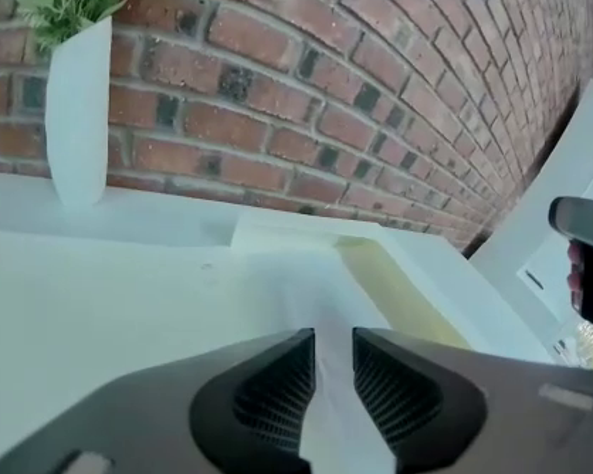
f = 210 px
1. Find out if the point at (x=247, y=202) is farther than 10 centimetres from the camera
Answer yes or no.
yes
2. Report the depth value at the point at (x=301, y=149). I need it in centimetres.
31.8 centimetres
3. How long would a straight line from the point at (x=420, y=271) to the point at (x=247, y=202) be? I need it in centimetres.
29.2 centimetres
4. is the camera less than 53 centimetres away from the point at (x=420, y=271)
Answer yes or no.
yes
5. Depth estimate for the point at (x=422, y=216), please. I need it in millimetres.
580 millimetres
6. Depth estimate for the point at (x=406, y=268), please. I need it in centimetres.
26.6 centimetres
